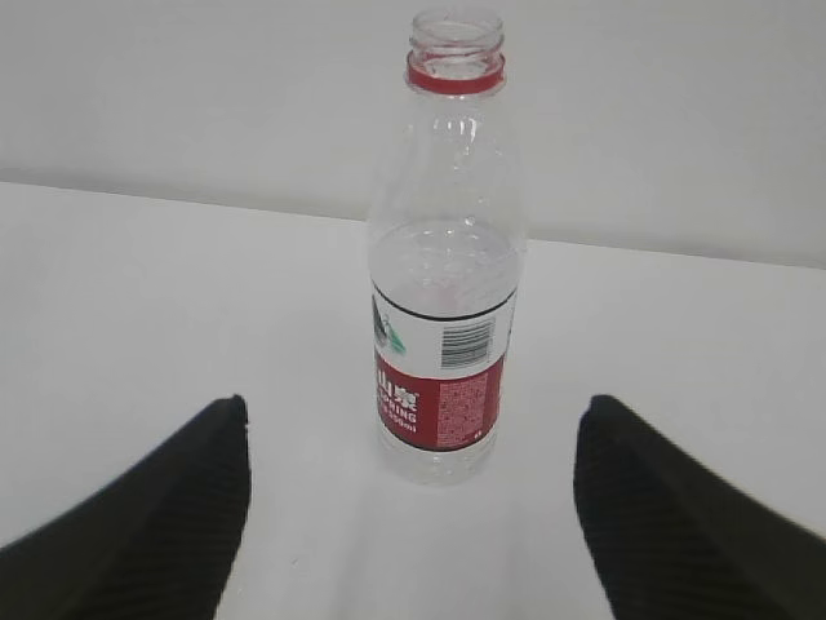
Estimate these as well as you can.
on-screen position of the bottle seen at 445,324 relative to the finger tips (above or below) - above
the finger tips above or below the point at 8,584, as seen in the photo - above
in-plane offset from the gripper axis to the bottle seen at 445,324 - 16 mm right / 43 mm down
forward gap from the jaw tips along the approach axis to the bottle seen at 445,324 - 118 mm
